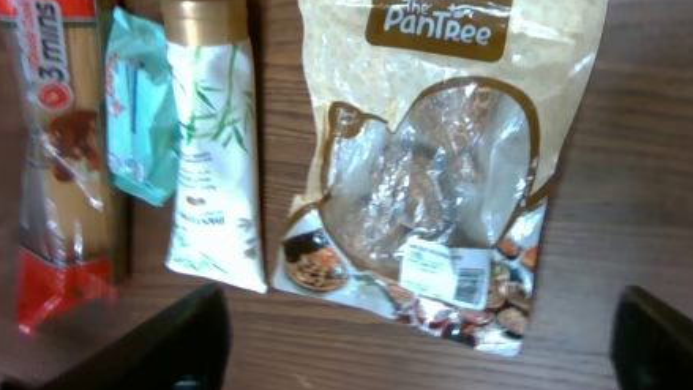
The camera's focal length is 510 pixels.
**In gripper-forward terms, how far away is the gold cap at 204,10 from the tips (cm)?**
That'd be 21.3 cm.

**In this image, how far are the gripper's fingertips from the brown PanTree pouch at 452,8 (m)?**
approx 0.183 m

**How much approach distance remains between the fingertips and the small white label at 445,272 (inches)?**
Close to 6.0 in.

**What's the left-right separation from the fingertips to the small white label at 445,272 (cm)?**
Around 1.4 cm right.

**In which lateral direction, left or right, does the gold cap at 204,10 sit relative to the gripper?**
Confirmed: left.

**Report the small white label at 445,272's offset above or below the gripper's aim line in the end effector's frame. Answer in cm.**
Go 11.9 cm down.

